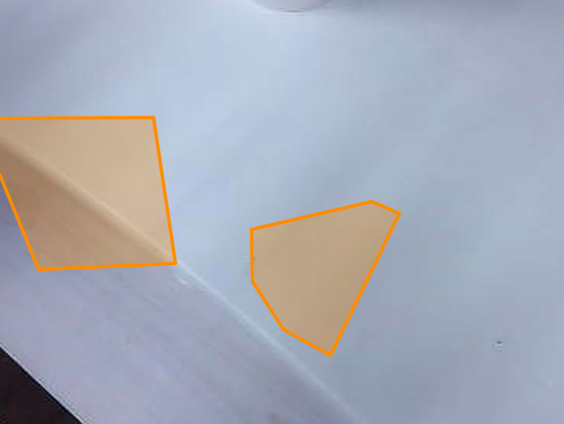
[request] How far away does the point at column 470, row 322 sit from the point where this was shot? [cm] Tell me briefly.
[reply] Looks like 29.6 centimetres.
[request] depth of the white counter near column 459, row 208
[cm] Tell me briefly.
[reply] Looks like 32.5 centimetres.
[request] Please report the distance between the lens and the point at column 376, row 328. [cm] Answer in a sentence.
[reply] The depth is 29.8 centimetres.
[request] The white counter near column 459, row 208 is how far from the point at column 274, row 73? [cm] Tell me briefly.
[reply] 12.4 centimetres
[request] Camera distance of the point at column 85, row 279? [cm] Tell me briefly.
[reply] 32.2 centimetres.
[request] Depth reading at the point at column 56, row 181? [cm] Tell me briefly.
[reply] 35.0 centimetres.
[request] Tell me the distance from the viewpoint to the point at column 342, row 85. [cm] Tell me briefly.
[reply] 36.8 centimetres or so.
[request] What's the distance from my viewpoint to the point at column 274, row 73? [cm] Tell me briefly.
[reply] Roughly 37.5 centimetres.
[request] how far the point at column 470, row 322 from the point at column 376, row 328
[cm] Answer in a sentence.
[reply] I'd say 4.0 centimetres.
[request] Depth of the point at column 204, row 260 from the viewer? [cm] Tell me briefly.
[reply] Roughly 32.1 centimetres from the viewpoint.
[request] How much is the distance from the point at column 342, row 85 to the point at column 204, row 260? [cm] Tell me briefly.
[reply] Estimated: 12.0 centimetres.
